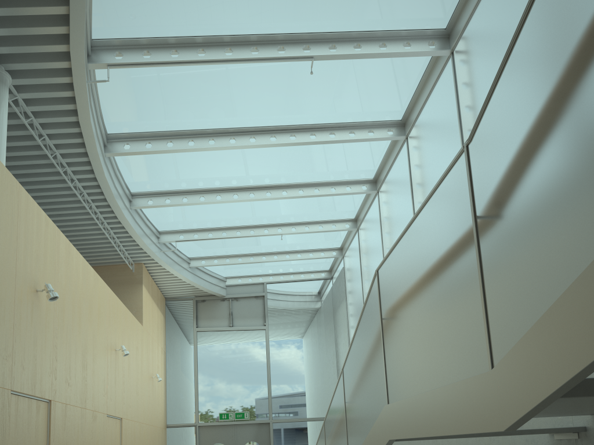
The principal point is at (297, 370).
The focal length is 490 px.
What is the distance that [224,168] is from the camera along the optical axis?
27.0 feet

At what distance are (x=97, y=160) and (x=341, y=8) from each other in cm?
361

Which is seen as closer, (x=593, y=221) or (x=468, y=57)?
(x=593, y=221)

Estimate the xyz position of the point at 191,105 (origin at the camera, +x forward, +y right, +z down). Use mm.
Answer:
(6565, -1410, -3522)

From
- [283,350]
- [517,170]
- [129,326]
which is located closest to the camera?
[517,170]

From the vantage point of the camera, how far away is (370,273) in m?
9.95

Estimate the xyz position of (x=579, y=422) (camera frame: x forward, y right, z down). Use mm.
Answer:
(3794, 2173, 407)

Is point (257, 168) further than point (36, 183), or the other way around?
point (257, 168)

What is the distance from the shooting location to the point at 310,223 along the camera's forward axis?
10.8 m

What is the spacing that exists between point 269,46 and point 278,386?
9.00 meters

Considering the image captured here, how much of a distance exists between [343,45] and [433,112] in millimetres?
1511

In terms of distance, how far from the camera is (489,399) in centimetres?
198

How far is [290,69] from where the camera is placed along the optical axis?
6131 millimetres

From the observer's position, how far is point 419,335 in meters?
2.82

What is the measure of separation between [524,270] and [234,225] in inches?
371

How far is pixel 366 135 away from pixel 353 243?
398 cm

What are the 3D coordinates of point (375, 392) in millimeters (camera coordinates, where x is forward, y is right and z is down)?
(3835, 607, 177)

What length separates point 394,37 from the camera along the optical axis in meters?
5.78

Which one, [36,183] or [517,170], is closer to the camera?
[517,170]

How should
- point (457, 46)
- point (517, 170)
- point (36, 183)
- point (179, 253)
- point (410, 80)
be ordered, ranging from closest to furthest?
point (517, 170) → point (457, 46) → point (410, 80) → point (36, 183) → point (179, 253)

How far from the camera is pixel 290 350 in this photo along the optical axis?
1380 centimetres

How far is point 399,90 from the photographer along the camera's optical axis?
676cm

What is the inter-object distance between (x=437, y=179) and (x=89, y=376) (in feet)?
17.6
